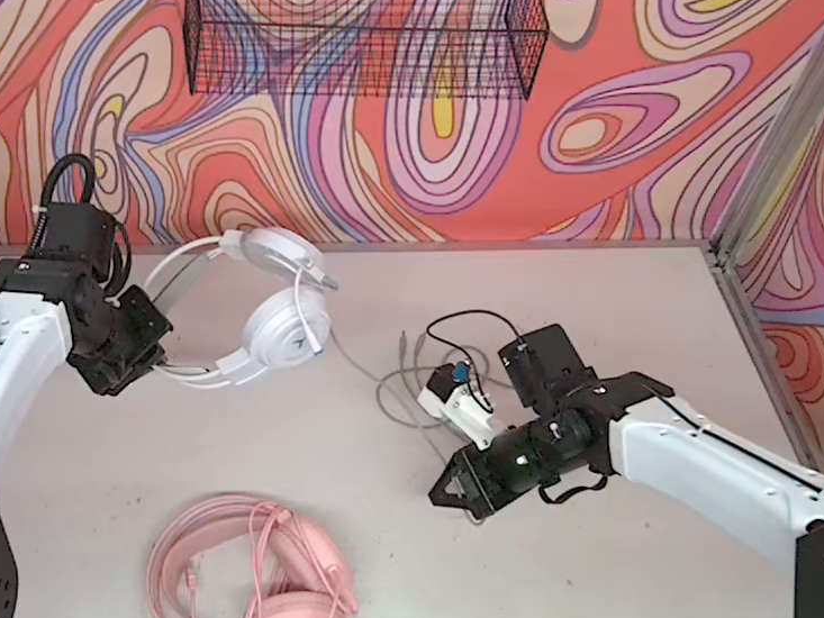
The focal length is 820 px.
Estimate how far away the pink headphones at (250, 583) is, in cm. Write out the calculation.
Edge pixels: (147, 583), (353, 583)
Real span ≈ 22.2 cm
Apparent span = 353 - 147 = 206 px
Depth = focal length × real span / apparent span = 820 × 22.2 / 206 = 88.4 cm
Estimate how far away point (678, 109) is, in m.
1.126
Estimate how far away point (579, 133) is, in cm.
114.2
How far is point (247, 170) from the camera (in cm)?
118.2
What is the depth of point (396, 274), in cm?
127.7
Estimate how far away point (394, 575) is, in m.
0.918
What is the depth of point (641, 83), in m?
1.092
